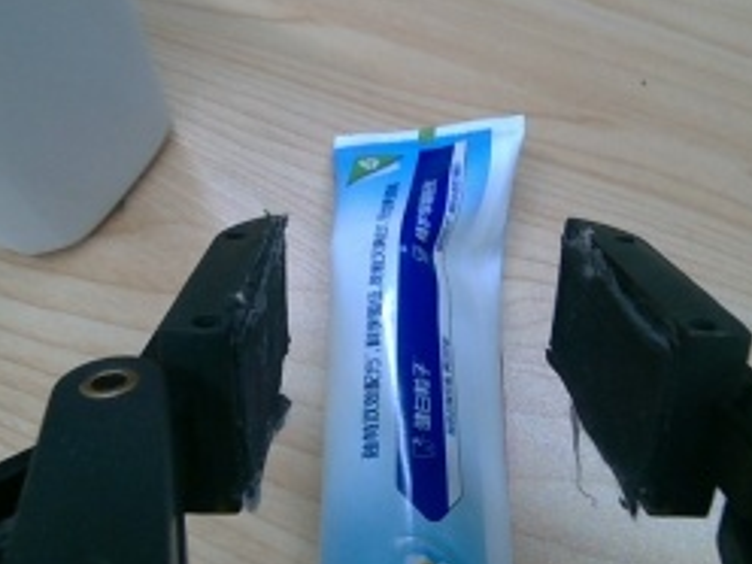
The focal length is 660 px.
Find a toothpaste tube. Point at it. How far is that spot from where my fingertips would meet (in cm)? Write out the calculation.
Where the fingertips would meet: at (421, 286), depth ≈ 11.2 cm
Toothpaste tube: at (416, 541), depth ≈ 12.5 cm
Forward = object depth − fingertip depth = 12.5 − 11.2 = 1.3 cm
Right of the fingertips ≈ 0.0 cm
Down from the fingertips ≈ 4.9 cm
Distance = √(forward² + right² + down²) = √(1.3² + 0.0² + 4.9²) = 5.1 cm
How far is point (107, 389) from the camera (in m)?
0.070
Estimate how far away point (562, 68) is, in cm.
23.0
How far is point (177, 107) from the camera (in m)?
0.222
